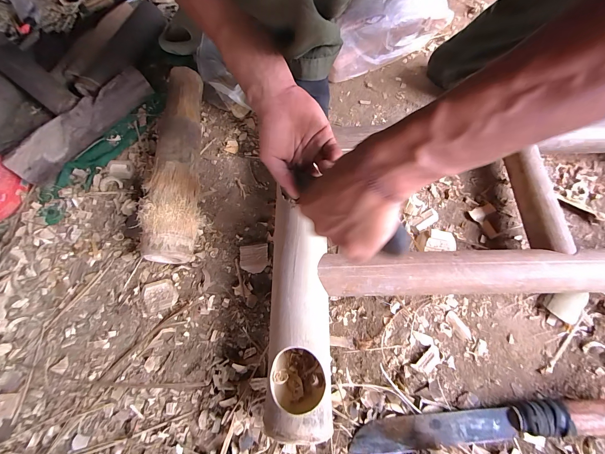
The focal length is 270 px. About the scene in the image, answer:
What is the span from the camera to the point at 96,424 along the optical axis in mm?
373

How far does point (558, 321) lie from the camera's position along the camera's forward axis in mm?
399

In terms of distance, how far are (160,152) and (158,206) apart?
0.349 ft

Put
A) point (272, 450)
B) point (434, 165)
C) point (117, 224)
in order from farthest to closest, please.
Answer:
1. point (117, 224)
2. point (272, 450)
3. point (434, 165)

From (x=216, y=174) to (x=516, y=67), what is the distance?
449 mm

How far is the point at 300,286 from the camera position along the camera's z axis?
1.131 ft

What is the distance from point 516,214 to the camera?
1.491 feet

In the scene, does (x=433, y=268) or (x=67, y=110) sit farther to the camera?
(x=67, y=110)

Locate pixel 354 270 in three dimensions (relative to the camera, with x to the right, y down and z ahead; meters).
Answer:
(0.068, 0.057, 0.360)

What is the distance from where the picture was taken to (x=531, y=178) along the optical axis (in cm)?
41.6

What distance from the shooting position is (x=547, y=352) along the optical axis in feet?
1.278

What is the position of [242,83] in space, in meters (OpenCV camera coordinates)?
(-0.070, -0.166, 0.314)

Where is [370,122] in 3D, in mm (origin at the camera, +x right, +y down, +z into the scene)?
(134, -205, 537)

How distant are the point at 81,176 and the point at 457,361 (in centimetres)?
68.8

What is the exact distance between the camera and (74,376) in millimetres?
390

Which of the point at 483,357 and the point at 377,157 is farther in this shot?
the point at 483,357

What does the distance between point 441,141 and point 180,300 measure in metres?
0.406

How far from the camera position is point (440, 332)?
0.402 metres

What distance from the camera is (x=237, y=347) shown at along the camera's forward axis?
1.329ft

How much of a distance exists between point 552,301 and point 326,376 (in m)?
0.349

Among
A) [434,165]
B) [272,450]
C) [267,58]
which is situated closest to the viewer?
[434,165]

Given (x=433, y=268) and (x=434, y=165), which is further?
(x=433, y=268)

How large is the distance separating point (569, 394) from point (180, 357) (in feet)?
1.750
